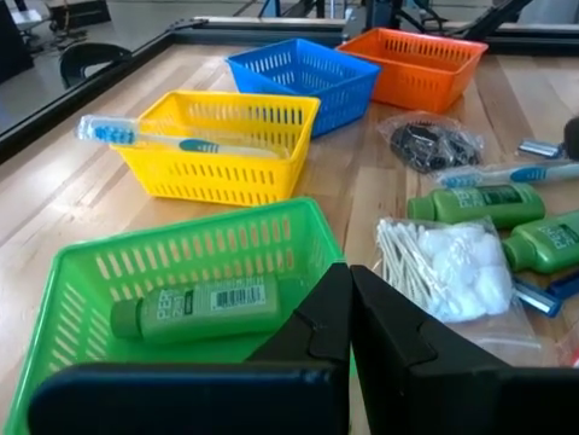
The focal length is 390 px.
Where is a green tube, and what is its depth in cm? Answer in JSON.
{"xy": [216, 308], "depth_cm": 22.3}
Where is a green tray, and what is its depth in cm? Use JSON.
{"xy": [273, 237], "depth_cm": 25.4}
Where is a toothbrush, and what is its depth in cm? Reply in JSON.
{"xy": [111, 131], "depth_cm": 29.6}
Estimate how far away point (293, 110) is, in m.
0.370
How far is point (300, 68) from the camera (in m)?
0.514
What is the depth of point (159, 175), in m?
0.326
